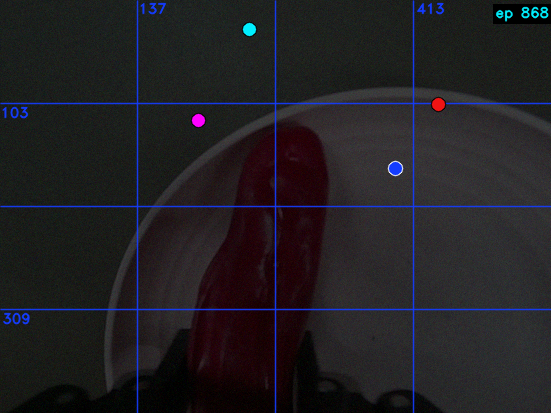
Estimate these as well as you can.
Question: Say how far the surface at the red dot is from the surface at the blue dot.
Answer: about 0.026 m

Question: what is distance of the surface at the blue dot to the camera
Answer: about 0.147 m

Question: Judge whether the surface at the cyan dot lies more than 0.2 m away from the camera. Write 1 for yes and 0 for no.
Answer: 0

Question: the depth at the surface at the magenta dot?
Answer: about 0.159 m

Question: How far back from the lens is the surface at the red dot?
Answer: about 0.132 m

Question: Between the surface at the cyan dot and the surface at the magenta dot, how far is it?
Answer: about 0.038 m

